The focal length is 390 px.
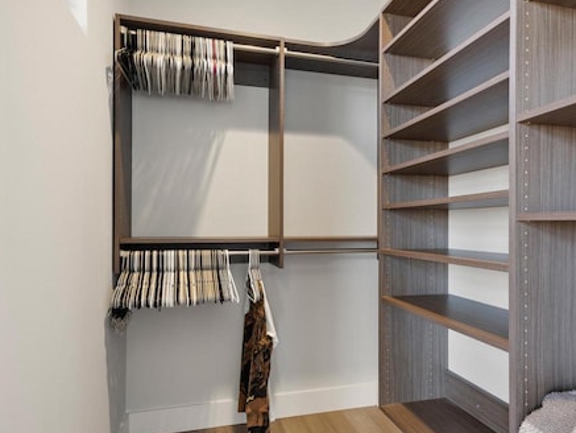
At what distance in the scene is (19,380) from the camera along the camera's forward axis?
0.88m

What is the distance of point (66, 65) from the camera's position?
1.20m

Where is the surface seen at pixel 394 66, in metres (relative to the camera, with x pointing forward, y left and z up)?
(1.73, -0.48, 0.67)

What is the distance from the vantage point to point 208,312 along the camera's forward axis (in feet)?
7.20

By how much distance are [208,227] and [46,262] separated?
1181mm

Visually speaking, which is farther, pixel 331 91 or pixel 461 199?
pixel 331 91

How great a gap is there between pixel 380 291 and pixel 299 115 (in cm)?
115

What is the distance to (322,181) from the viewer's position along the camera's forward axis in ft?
7.68

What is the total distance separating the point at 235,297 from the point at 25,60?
1.21 metres

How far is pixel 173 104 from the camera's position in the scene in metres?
2.16

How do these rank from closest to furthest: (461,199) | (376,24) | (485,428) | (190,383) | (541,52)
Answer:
(541,52)
(461,199)
(485,428)
(376,24)
(190,383)

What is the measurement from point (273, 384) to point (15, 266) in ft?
5.64

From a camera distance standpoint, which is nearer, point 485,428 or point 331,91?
point 485,428

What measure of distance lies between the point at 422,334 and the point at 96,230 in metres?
1.48

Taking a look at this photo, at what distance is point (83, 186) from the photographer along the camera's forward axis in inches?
53.8

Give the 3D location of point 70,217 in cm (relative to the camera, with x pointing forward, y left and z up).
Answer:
(123, 66, 0)

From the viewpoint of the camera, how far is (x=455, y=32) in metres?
1.52

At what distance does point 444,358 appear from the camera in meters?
1.81

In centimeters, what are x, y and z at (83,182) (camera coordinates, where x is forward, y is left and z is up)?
(137, 69, 11)

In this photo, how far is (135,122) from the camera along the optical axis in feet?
6.94

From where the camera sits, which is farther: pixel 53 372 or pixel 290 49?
pixel 290 49

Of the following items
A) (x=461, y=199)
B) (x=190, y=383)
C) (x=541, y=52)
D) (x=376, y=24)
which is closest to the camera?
(x=541, y=52)

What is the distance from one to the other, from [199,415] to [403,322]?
1.25 m
